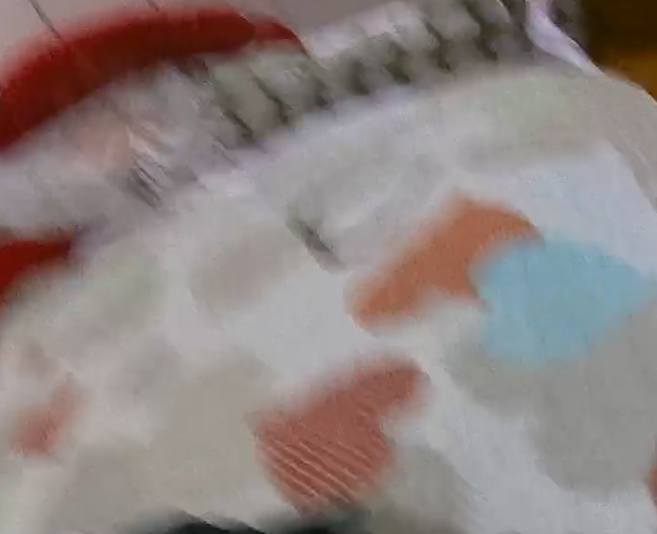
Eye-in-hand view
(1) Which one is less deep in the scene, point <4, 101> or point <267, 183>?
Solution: point <267, 183>
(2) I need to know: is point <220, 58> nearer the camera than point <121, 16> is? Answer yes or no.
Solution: no
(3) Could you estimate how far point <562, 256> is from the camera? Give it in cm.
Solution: approximately 27.6 cm
